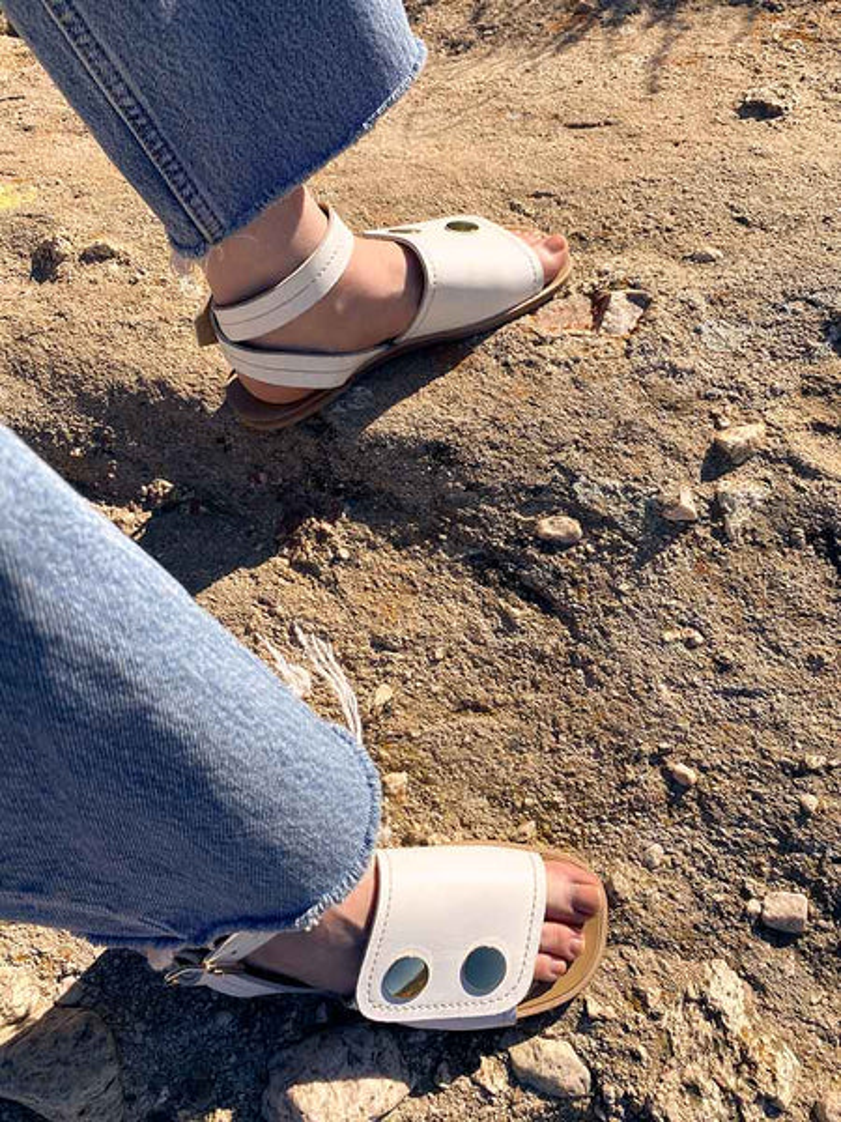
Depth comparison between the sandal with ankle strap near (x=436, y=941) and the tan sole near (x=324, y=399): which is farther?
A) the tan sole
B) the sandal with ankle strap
A) the tan sole
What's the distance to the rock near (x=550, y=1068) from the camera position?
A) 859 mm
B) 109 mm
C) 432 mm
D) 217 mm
A) 859 mm
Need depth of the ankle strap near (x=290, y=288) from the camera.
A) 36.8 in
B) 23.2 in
A) 36.8 in
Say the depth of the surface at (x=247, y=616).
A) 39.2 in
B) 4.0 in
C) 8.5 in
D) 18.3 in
A) 39.2 in
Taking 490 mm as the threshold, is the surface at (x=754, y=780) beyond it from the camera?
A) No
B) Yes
B) Yes
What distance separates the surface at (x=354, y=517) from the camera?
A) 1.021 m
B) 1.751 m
A) 1.021 m
